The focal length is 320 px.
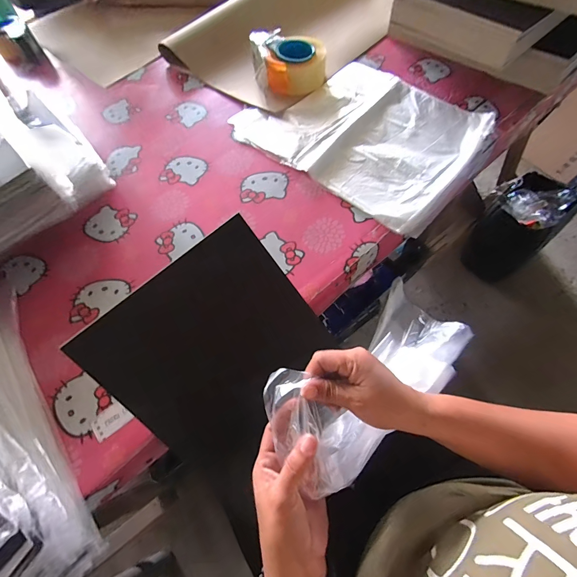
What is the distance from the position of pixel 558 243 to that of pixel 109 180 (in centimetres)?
161.7

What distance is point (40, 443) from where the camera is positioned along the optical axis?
364 mm

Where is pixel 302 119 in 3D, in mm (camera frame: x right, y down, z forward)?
(27, -330, 622)

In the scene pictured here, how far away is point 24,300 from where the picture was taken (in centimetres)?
46.7

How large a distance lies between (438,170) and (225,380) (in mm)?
482

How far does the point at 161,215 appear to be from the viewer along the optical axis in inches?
21.43

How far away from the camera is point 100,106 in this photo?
69.2 centimetres

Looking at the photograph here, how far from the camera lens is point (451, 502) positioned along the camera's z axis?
0.35 m

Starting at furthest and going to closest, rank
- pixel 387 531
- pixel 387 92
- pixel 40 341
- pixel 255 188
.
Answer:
pixel 387 92, pixel 255 188, pixel 40 341, pixel 387 531

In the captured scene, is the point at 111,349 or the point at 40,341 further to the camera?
the point at 40,341

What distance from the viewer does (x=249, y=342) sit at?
0.45 meters

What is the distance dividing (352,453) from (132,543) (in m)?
1.13

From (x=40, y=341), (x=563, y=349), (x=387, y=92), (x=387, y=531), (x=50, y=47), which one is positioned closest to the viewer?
(x=387, y=531)

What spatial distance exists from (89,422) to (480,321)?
1.41 metres

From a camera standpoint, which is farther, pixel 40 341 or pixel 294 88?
pixel 294 88

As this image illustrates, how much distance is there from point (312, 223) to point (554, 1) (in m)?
0.57

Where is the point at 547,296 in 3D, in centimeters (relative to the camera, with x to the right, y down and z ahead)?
(101.1, 3.0, 124.5)

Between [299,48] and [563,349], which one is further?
[563,349]

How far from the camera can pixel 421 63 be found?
0.70 m

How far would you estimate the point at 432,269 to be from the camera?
1319 mm

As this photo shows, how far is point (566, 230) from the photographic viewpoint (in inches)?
53.40

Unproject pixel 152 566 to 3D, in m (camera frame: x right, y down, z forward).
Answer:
(-0.386, 0.790, 0.905)

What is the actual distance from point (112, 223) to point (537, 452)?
63.8 centimetres
